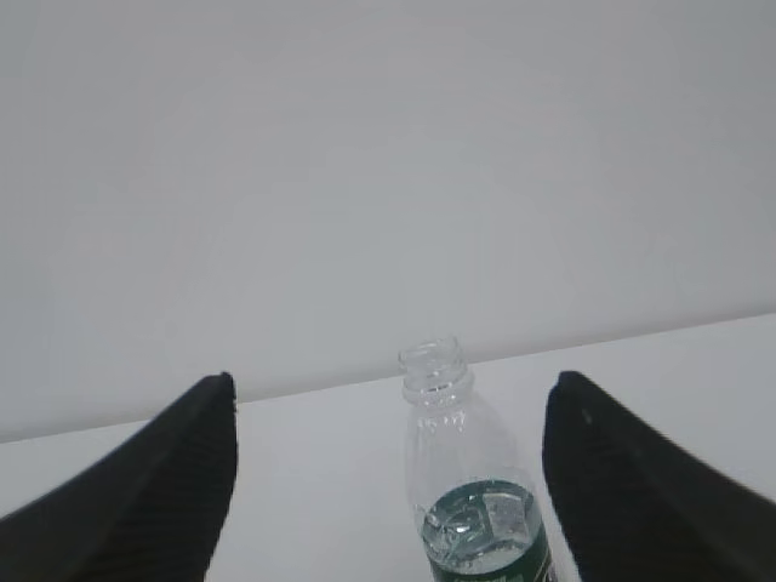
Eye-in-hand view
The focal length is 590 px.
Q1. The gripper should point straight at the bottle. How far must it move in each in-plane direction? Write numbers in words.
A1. right forty-one millimetres; down one hundred thirty-three millimetres

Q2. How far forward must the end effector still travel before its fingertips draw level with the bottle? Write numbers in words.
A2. one hundred millimetres

